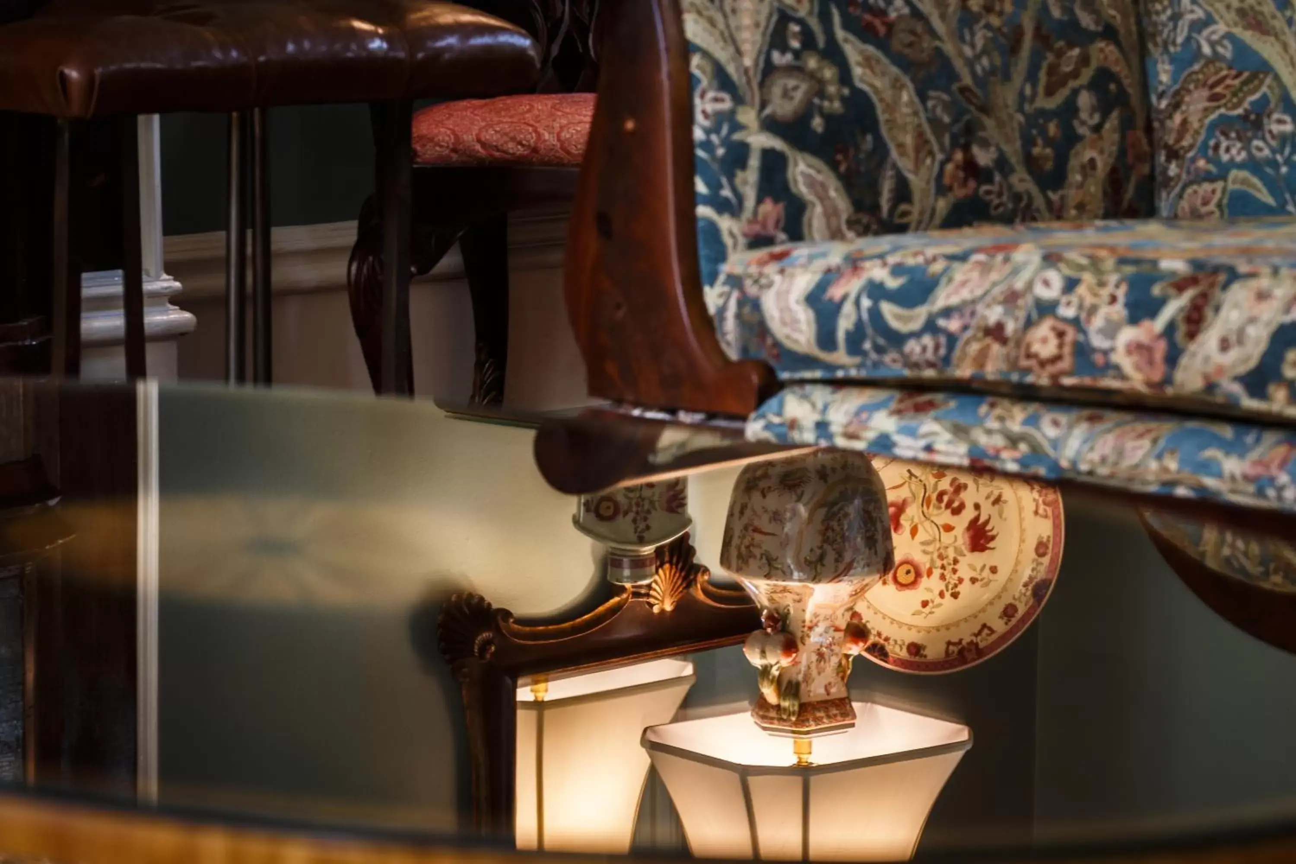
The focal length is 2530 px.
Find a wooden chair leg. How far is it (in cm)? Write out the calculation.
Position in the image: (395, 245)
Edges: (395, 103), (395, 393)
Apparent span = 393 - 103 = 290 px
Real span: about 44.0 cm
Depth = focal length * real span / apparent span = 2530 * 44.0 / 290 = 383.9 cm
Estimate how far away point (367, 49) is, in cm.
361.3
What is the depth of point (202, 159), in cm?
469.1
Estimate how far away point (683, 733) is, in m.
2.000
